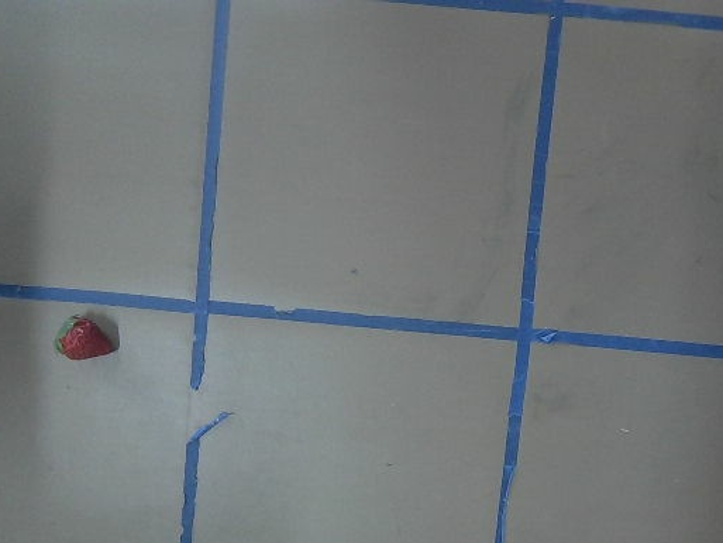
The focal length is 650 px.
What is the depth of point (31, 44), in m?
0.475
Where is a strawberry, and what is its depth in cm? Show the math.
Location: (82, 339)
Opposite edges: (72, 359), (97, 326)
Apparent size = sqrt((97 - 72)^2 + (359 - 326)^2) = 41 px
Real size: about 2.9 cm
Distance from the camera = focal length * real size / apparent size = 650 * 2.9 / 41 = 46.0 cm
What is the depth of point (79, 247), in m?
0.488
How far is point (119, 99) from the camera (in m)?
0.478
